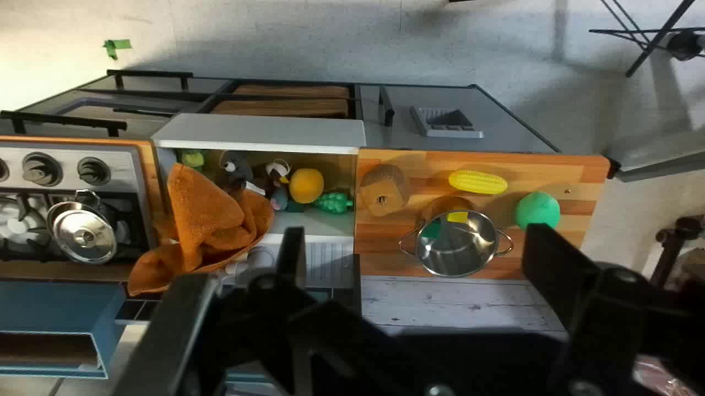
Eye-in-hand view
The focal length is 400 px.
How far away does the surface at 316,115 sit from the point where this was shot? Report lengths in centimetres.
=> 77.2
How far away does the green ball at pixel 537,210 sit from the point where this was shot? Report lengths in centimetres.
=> 61.6
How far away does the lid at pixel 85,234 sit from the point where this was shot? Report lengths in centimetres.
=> 62.3
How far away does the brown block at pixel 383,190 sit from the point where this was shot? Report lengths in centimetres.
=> 58.0
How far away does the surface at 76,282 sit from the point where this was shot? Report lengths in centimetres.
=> 63.6
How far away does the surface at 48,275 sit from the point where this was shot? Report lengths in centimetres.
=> 64.4
